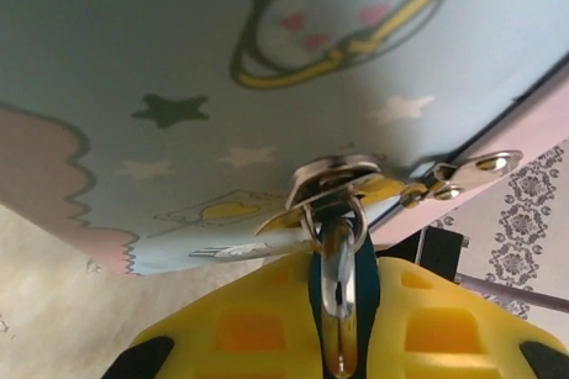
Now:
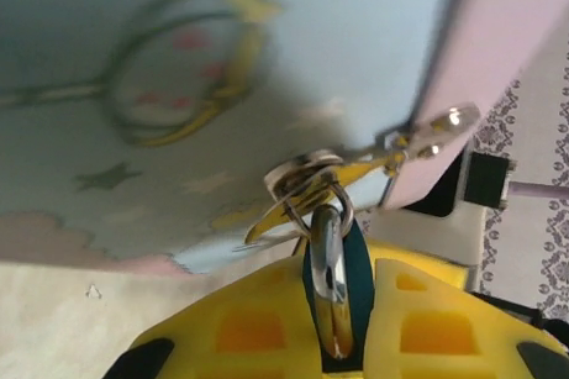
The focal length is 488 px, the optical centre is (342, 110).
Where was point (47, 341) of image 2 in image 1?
out of view
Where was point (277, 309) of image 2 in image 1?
on the gripper
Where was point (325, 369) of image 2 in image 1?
on the gripper
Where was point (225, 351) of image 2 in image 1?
on the gripper
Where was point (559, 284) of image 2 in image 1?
hidden
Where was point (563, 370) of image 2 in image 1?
on the gripper
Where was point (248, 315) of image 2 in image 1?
on the gripper
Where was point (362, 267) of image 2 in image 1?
on the gripper
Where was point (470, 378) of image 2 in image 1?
on the gripper
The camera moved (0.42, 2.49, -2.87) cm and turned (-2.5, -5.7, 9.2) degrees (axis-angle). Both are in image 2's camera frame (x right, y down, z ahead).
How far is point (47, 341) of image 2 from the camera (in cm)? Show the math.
Same point in image 1: out of view, so can't triangulate
Estimated depth ~ 18.3 cm
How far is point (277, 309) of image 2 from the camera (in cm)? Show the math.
Same point in image 1: it moves with the camera, so can't triangulate
Estimated depth ~ 7.1 cm
